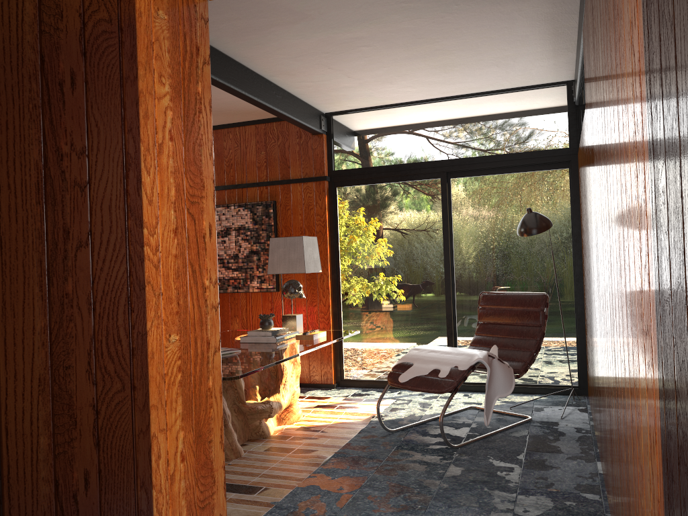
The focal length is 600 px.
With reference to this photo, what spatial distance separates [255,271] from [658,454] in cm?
484

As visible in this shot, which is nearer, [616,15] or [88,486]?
[88,486]

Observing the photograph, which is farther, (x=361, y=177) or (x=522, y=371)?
(x=361, y=177)

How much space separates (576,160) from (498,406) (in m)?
2.08

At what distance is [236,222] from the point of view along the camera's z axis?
5792mm

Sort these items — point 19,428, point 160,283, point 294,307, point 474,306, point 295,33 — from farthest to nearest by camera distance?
point 294,307 > point 474,306 > point 295,33 > point 160,283 > point 19,428

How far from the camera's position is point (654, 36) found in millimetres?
961

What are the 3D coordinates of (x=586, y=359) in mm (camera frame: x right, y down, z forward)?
(1964, 825, 4832)

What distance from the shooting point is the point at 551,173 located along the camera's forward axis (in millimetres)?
4979

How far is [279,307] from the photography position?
18.7 ft

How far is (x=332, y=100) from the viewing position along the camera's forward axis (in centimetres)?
519

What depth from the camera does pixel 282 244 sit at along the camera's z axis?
445cm

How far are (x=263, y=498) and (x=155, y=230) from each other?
6.32 feet

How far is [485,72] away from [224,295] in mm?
3202

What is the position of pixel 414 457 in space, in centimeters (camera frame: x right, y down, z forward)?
(41, 117, 348)

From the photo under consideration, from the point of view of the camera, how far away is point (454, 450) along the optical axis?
3.59 meters

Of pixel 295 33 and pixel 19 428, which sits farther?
pixel 295 33

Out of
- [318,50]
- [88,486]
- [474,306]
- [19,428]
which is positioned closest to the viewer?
[19,428]

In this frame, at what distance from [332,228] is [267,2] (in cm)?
263

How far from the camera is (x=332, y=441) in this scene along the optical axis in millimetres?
3875

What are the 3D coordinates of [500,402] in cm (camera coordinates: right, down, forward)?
(125, 115, 475)

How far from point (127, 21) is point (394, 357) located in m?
4.35

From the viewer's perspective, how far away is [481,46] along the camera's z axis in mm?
4007
